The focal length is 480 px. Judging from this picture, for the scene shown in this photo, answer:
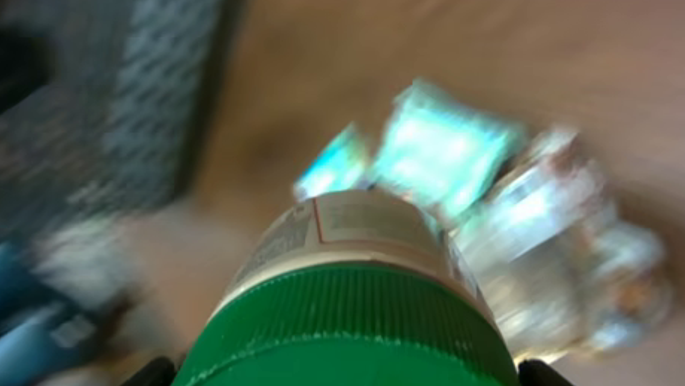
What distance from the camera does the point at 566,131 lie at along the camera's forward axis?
319mm

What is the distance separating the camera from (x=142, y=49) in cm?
52.3

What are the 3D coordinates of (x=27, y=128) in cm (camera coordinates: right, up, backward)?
(-30.5, 6.2, -47.9)

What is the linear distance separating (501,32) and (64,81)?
16.12 inches

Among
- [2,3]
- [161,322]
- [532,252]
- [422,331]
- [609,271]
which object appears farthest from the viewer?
[161,322]

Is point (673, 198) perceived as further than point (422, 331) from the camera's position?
Yes

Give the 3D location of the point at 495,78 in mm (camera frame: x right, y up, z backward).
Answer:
(114, 85, -359)

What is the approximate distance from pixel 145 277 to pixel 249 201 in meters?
0.304

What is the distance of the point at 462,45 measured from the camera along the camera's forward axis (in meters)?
0.380

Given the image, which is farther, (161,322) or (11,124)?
(161,322)

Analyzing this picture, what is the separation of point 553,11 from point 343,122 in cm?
20.9

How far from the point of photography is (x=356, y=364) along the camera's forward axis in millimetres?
66

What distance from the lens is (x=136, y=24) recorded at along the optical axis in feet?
1.660

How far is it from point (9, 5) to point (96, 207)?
23.5 centimetres

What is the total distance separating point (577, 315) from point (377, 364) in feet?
0.816

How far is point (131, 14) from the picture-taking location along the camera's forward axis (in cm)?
49.7

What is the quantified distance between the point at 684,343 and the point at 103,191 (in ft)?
1.873

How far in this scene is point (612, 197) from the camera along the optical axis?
296 mm

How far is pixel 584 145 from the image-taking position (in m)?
0.310

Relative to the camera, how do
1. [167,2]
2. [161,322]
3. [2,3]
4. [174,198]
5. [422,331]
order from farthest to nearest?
1. [161,322]
2. [174,198]
3. [167,2]
4. [2,3]
5. [422,331]

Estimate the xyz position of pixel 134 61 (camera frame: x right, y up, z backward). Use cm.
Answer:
(-22.0, 13.9, -52.4)

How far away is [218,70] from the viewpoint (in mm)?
610

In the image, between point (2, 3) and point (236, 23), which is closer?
point (2, 3)
